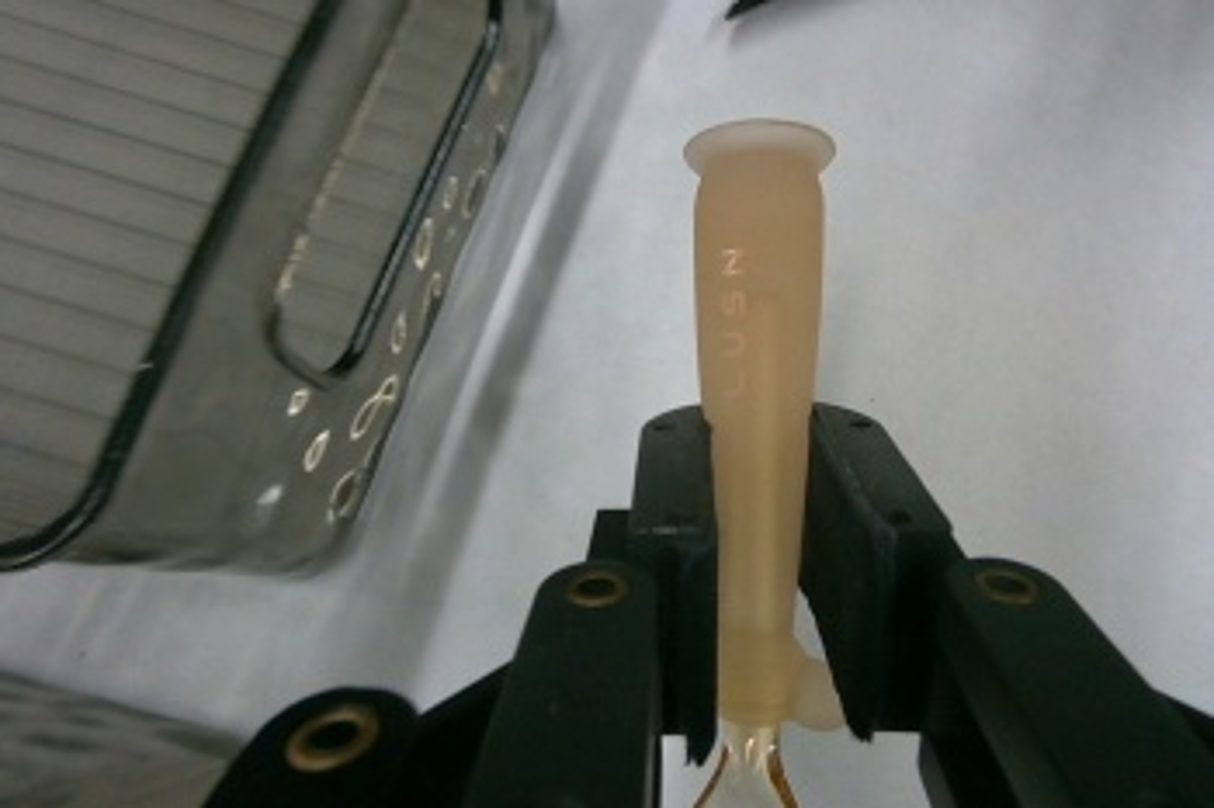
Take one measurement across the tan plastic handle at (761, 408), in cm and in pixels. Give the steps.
Real size ≈ 6.7 cm
Opposite edges: (761, 123), (761, 723)
Size in pixels = 723 - 123 = 600 px
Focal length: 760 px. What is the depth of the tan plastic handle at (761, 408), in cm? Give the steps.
Depth = focal length * real size / size in pixels = 760 * 6.7 / 600 = 8.5 cm
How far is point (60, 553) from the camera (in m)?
0.080
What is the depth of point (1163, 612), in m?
0.164
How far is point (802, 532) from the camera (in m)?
0.092
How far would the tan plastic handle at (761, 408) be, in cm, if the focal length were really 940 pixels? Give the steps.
Depth = focal length * real size / size in pixels = 940 * 6.7 / 600 = 10.5 cm
